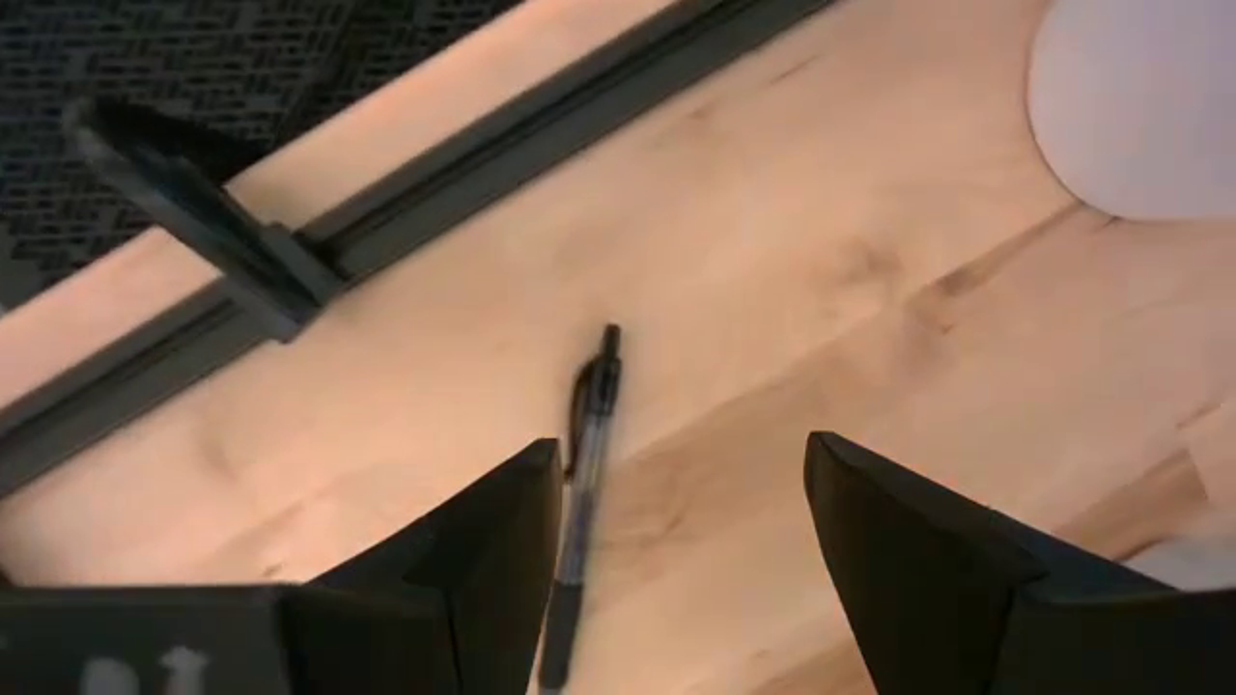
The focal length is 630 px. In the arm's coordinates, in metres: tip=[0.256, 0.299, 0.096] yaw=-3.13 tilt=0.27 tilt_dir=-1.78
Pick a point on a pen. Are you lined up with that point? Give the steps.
Pen: pixel (593, 396)
Going straight down, the gripper lands at: (638, 384)
Offset right in the picture ≈ -0.015 m
Offset up in the picture ≈ -0.004 m
Picture right, in the arm's axes = (cos(yaw), sin(yaw)) = (cos(-3.13), sin(-3.13)) = (-1.000, -0.012)
Picture up, in the arm's axes = (-sin(yaw), cos(yaw)) = (0.012, -1.000)
Move = offset right × picture right + offset up × picture up = -0.015 × (-1.000, -0.012) + (-0.004) × (0.012, -1.000) = (0.015, 0.004) m
Target = tip + move = (0.256, 0.299) + (0.015, 0.004) = (0.271, 0.303) m
Distance to move = √(0.015² + 0.004²) = 0.016 m
Lined up (within 0.02 m)? 0.016 < 0.02, so yes
